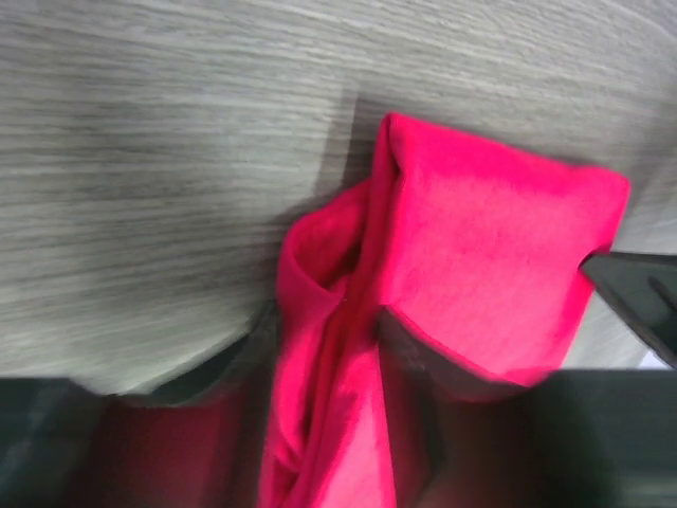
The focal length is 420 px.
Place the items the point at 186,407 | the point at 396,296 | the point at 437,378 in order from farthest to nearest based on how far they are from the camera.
the point at 396,296 > the point at 437,378 > the point at 186,407

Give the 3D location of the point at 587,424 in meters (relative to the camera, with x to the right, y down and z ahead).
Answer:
(0.020, 0.014, 0.034)

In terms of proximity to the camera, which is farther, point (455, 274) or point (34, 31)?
point (455, 274)

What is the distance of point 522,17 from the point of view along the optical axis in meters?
0.158

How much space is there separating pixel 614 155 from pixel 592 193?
0.202 feet

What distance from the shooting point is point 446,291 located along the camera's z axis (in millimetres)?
174

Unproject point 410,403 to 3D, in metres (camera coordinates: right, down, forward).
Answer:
(0.015, 0.030, 0.086)

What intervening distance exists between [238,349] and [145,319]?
44 millimetres

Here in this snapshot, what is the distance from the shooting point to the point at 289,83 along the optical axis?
0.384 ft

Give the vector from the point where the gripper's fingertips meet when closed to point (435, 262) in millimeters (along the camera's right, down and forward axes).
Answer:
(41, -16, 13)

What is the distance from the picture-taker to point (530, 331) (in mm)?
240

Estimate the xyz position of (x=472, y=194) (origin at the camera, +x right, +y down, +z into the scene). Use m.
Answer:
(0.050, -0.023, 0.157)

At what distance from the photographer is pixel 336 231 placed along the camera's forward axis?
5.51 inches

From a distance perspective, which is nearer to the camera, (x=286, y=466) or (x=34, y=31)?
(x=34, y=31)

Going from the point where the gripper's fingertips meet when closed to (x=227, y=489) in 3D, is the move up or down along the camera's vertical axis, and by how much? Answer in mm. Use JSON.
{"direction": "down", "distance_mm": 25}

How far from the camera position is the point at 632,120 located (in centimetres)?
24.7

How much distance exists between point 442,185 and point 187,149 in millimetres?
85

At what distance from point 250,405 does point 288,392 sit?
2.11 inches

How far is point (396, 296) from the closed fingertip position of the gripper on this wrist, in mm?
24

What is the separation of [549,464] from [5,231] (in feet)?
0.374

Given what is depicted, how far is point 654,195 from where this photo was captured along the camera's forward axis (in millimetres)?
324

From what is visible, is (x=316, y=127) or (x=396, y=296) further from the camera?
(x=396, y=296)

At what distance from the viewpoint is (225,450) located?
0.241ft

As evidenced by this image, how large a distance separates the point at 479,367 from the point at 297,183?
14.8 cm

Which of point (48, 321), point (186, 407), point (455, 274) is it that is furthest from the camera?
point (455, 274)

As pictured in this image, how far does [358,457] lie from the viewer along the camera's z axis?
17.0 centimetres

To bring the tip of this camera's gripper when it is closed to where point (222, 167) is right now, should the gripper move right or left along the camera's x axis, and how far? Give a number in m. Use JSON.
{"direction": "left", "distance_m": 0.030}
